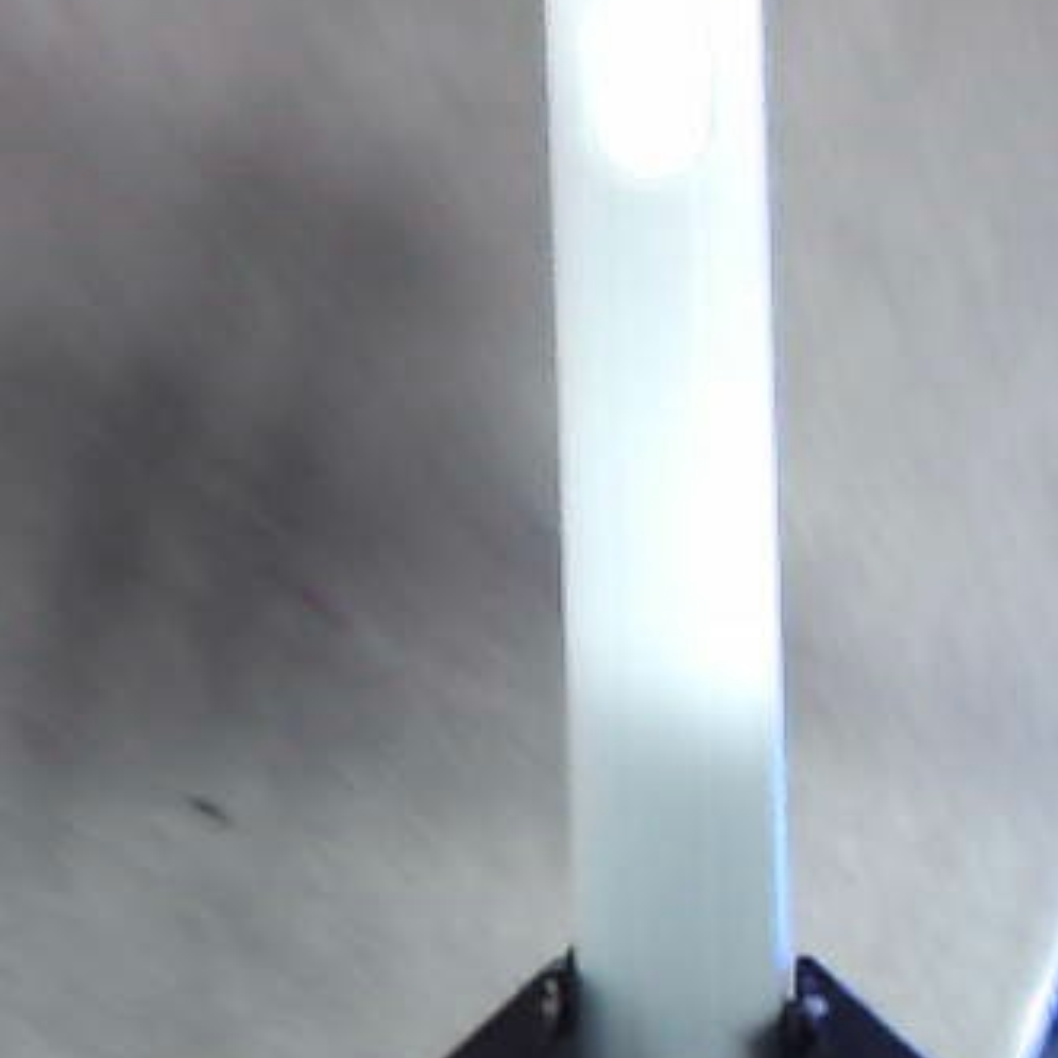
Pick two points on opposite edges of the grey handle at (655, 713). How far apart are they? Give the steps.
True size ≈ 1.7 cm
Opposite edges: (569, 716), (782, 710)
Apparent size = √((782 − 569)² + (716 − 710)²) = 213 px
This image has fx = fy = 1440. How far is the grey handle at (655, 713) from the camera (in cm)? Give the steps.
Depth = focal length × true size / apparent size = 1440 × 1.7 / 213 = 11.5 cm
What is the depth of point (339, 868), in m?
0.261
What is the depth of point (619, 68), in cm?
11.0
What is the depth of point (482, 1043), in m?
0.112
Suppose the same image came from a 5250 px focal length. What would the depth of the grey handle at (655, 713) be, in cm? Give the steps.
Depth = focal length × true size / apparent size = 5250 × 1.7 / 213 = 41.9 cm
